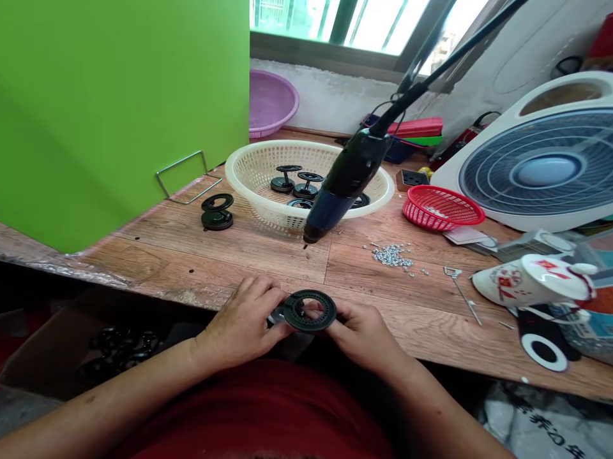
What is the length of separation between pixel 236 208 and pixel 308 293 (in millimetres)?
296

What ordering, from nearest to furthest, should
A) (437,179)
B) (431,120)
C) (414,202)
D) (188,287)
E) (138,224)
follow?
(188,287), (138,224), (414,202), (437,179), (431,120)

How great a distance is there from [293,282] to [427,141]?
0.708 m

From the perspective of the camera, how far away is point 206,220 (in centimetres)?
36.9

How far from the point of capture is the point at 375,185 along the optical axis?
0.436 m

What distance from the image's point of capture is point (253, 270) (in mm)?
336

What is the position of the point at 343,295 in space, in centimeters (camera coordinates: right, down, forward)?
(6.0, 14.4, 34.2)

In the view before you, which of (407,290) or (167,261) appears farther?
(407,290)

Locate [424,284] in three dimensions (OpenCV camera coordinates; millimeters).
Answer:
(213, 132, 396)

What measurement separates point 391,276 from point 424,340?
0.410ft

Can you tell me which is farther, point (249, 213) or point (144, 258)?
point (249, 213)

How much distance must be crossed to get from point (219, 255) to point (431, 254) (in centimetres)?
43.2

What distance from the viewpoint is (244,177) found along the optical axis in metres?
0.421

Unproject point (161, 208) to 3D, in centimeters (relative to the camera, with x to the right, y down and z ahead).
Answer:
(-30.4, -5.8, 38.7)

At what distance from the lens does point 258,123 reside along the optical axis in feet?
2.351

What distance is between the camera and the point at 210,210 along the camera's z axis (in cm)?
33.3

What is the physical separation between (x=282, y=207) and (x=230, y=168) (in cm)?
14.8

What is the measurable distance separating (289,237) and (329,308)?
0.208 m

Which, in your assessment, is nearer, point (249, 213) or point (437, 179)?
point (249, 213)

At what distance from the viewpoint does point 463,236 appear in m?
0.490

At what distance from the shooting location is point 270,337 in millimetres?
227

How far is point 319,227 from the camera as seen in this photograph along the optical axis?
0.805ft

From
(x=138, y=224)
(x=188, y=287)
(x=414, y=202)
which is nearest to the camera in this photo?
(x=188, y=287)
